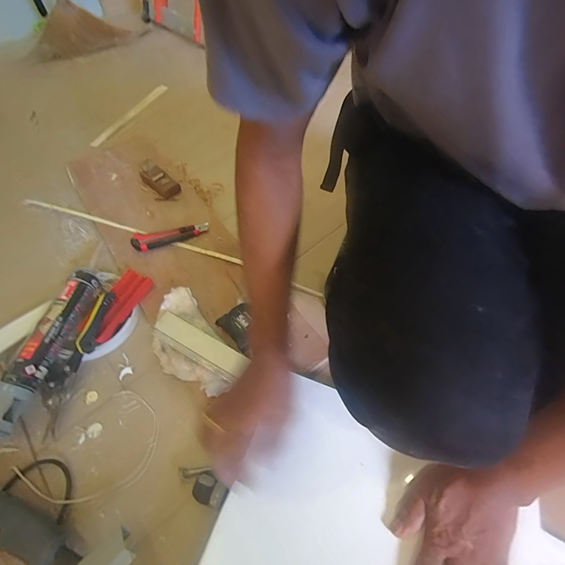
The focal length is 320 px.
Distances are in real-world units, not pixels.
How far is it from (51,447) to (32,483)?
0.049 meters

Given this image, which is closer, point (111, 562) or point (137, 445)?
point (111, 562)

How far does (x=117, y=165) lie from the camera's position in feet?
2.770

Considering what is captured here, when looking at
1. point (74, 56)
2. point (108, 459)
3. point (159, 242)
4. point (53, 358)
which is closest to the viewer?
point (108, 459)

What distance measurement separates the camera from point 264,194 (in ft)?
1.168

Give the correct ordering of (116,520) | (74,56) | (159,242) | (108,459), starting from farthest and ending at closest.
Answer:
(74,56) → (159,242) → (108,459) → (116,520)

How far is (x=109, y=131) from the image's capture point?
3.151ft

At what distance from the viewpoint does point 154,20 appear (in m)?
1.376

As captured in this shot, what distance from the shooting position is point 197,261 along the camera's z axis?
0.657m

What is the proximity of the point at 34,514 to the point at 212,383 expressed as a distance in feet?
0.878

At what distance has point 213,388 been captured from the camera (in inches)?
19.92

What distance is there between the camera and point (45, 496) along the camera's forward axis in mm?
440

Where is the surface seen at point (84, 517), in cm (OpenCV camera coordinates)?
(-26.4, 31.3, 43.3)

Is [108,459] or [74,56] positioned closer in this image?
[108,459]

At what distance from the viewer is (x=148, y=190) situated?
78.0 centimetres

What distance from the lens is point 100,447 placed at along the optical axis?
487 millimetres

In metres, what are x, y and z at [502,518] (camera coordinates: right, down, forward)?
(0.244, 0.262, 0.361)

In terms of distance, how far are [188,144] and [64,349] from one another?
66.1 cm

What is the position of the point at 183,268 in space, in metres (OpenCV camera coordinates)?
(-0.197, -0.028, 0.648)

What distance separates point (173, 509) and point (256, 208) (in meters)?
0.419

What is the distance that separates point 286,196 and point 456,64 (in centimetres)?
21.2

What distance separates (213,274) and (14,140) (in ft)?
3.030

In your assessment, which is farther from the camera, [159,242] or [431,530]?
[159,242]
